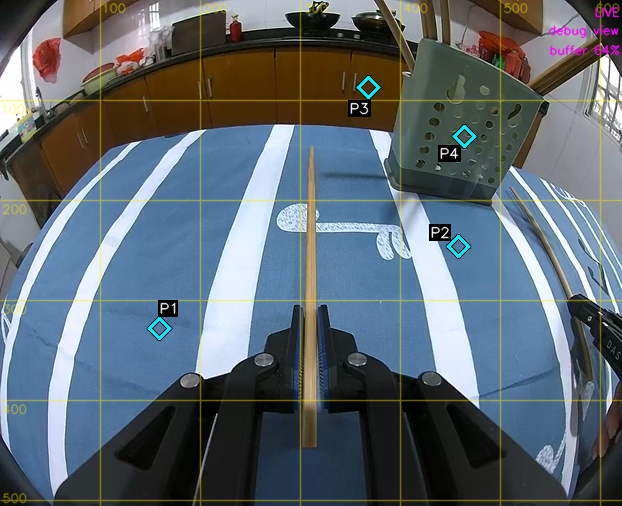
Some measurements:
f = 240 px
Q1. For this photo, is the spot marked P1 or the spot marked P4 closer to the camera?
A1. the spot marked P1

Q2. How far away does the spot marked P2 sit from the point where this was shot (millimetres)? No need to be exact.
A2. about 172 millimetres

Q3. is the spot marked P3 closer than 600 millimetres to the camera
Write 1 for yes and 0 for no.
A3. 0

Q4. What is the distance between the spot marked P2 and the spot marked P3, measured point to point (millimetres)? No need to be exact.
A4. about 1241 millimetres

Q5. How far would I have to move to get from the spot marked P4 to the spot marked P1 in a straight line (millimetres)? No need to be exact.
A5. about 274 millimetres

